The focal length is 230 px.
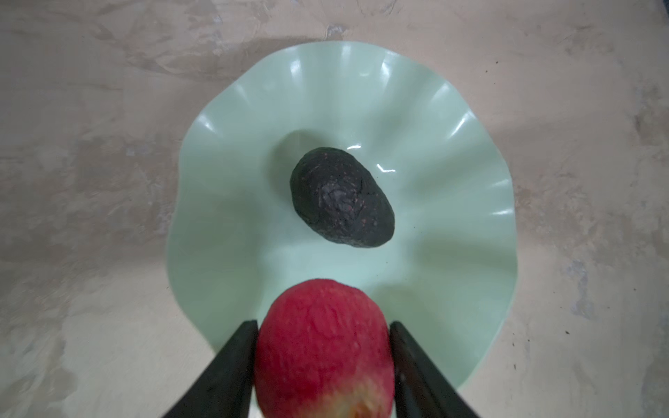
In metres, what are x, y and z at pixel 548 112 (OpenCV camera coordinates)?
(0.268, -0.099, 0.276)

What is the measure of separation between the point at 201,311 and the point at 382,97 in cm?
18.6

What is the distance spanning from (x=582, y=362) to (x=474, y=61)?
1.028ft

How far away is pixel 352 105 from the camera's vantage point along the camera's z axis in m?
0.19

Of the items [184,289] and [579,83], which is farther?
[579,83]

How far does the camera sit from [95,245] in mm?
176

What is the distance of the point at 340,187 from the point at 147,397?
19.7 centimetres

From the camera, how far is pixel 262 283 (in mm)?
166

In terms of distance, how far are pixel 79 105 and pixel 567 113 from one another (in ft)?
1.65

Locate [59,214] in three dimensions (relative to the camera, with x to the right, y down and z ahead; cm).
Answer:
(-19.7, 0.9, 17.5)

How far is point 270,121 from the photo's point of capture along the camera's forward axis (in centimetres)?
17.2

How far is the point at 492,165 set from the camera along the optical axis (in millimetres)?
175

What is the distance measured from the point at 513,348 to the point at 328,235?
21.4cm

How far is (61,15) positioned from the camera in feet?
0.65

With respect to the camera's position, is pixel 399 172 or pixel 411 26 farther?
pixel 411 26

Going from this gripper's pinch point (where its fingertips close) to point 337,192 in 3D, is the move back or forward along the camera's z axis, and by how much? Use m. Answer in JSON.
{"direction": "forward", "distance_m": 0.061}

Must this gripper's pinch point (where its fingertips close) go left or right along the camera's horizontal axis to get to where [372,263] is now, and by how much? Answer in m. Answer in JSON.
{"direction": "right", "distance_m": 0.045}

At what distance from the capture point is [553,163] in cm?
26.6

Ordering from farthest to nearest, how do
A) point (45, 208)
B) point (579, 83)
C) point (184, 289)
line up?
point (579, 83)
point (45, 208)
point (184, 289)

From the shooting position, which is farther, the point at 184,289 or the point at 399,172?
the point at 399,172

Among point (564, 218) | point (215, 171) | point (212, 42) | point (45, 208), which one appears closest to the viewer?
point (215, 171)

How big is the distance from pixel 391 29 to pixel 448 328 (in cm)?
27.4

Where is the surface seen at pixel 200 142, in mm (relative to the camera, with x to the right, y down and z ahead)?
(-74, -34, 142)

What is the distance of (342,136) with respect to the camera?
0.21 metres

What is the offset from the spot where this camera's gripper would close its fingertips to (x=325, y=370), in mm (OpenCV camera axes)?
(2, -2, -21)

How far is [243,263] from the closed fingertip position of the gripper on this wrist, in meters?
0.09

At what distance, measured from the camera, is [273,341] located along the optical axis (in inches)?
3.14
